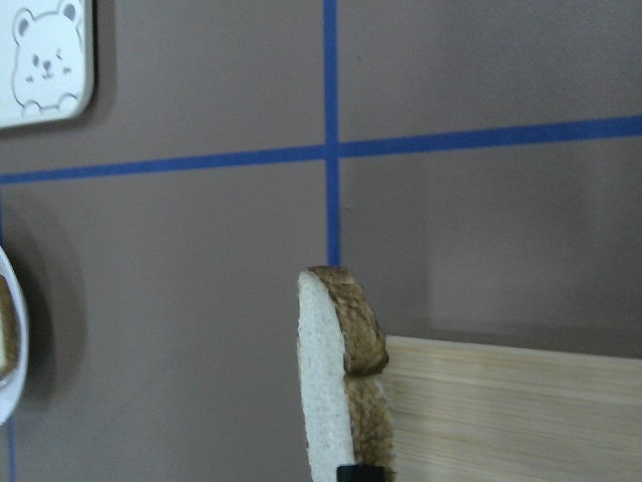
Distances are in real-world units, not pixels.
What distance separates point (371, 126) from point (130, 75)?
0.23 meters

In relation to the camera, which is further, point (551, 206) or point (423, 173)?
point (423, 173)

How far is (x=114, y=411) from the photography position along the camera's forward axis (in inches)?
16.69

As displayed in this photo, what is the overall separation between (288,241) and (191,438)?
19.0 cm

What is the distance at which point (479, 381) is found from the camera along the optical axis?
0.26 metres

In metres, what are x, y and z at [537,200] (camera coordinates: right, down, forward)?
(0.119, -0.022, 0.258)

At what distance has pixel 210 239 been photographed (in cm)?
36.3

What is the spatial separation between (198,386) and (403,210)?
22.2 cm

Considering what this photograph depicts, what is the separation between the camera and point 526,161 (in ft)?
0.85

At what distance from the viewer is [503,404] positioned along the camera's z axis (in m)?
0.26

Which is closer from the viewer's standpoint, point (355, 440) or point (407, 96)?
point (355, 440)

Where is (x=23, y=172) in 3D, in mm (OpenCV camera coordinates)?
(-302, -68, 467)

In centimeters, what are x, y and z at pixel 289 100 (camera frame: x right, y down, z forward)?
(-2.3, -9.7, 32.5)

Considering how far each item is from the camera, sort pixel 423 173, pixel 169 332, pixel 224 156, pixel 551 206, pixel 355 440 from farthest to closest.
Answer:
pixel 169 332, pixel 224 156, pixel 423 173, pixel 551 206, pixel 355 440

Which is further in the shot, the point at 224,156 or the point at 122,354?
the point at 122,354

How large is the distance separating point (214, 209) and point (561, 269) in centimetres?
24.3

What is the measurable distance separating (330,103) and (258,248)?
0.12 metres

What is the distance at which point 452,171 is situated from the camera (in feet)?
0.91

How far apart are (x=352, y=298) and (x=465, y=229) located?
0.477ft

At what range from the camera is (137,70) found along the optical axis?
0.39m

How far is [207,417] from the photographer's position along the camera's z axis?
0.37 meters

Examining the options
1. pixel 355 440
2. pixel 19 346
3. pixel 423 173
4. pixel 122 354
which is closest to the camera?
pixel 355 440

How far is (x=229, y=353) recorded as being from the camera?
36.1 cm
